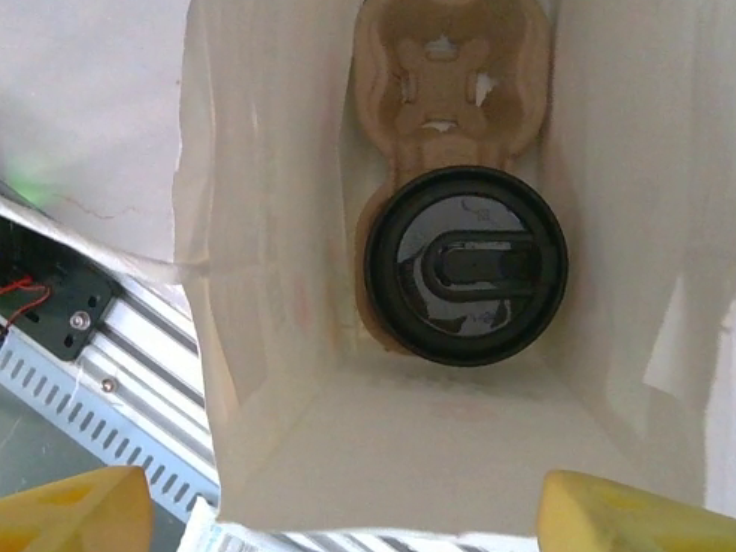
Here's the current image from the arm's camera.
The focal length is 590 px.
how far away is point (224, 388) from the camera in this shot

The picture puts point (224, 388) at a depth of 145 mm.

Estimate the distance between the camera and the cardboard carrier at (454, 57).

The cardboard carrier at (454, 57) appears at a camera distance of 363 mm.

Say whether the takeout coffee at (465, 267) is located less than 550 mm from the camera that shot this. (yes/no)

Yes

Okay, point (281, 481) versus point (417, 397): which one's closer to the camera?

Looking at point (281, 481) and point (417, 397), what sits nearer the lens is point (281, 481).

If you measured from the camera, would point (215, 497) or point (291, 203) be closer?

Between point (215, 497) and point (291, 203), the one that comes first in depth is point (291, 203).

